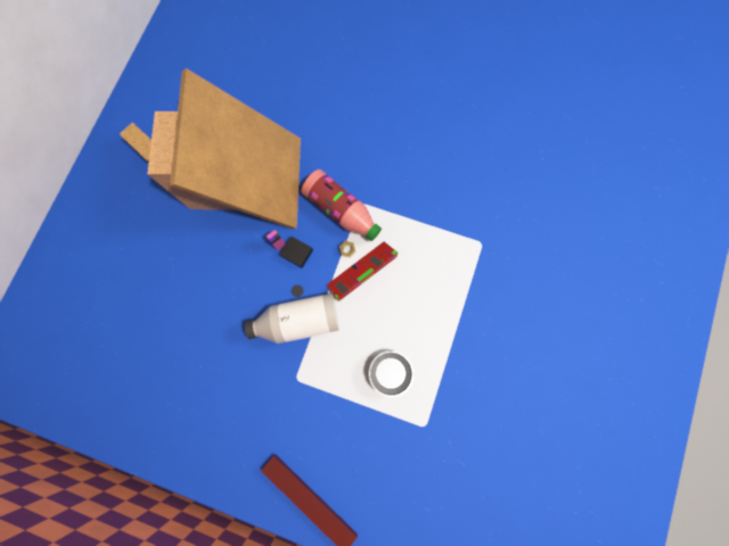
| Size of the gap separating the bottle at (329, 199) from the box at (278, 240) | 8 centimetres |
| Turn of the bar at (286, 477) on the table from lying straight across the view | 41 degrees |
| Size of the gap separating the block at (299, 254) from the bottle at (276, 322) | 6 centimetres |
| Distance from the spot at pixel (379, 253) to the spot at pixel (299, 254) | 14 centimetres |
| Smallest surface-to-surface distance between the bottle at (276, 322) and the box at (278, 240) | 10 centimetres |
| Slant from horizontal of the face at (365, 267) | 42 degrees |
